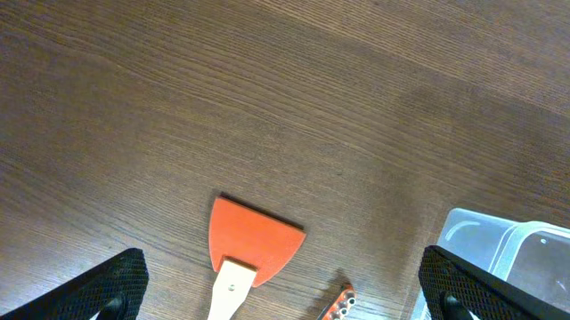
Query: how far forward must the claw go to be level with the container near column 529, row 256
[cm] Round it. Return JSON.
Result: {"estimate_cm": 16}
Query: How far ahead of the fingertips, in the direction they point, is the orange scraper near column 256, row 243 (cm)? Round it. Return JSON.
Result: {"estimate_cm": 15}
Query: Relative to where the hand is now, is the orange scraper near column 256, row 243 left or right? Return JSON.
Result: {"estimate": "left"}
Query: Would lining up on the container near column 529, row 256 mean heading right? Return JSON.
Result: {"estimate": true}
